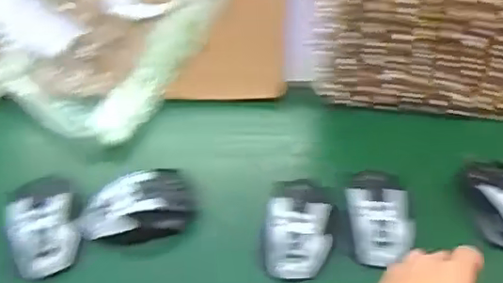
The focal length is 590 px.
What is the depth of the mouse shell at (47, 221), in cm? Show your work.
Edges: (43, 176), (42, 279)
Physical span ≈ 10.5 cm
Apparent span = √((43 − 42)² + (279 − 176)²) = 103 px
Depth = focal length × physical span / apparent span = 590 × 10.5 / 103 = 60.1 cm
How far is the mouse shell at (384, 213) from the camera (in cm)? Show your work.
Edges: (369, 170), (385, 267)
Physical span ≈ 10.3 cm
Apparent span = √((385 − 369)² + (267 − 170)²) = 98 px
Depth = focal length × physical span / apparent span = 590 × 10.3 / 98 = 62.0 cm
